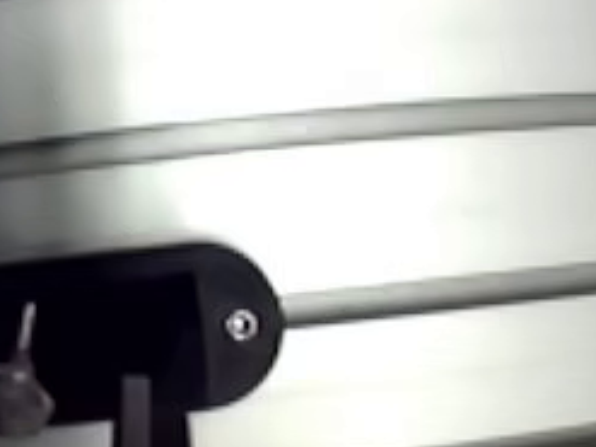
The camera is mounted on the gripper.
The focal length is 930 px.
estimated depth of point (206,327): 24 cm.
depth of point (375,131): 26 cm.
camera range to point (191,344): 24 cm.
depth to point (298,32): 25 cm.
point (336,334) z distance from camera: 26 cm.
